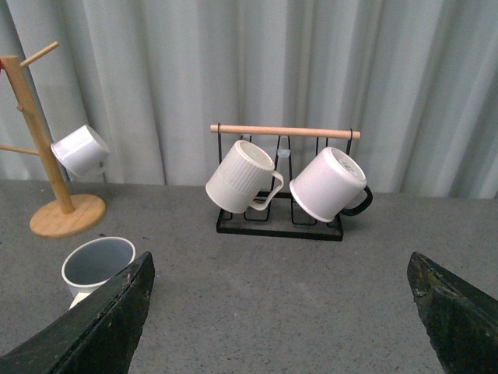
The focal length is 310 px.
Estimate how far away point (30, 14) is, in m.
0.52
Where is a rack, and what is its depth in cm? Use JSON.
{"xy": [284, 220], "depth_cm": 58.9}
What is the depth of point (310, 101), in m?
0.64
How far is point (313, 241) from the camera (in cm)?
54.0
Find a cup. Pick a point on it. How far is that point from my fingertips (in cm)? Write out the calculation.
Where the fingertips would meet: pixel (273, 260), depth ≈ 10.0 cm
Cup: pixel (246, 169), depth ≈ 47.0 cm
Forward = object depth − fingertip depth = 47.0 − 10.0 = 37.0 cm
Right of the fingertips ≈ -1.3 cm
Down from the fingertips ≈ -5.5 cm
Total distance = √(forward² + right² + down²) = √(37.0² + (-1.3)² + (-5.5)²) = 37.4 cm
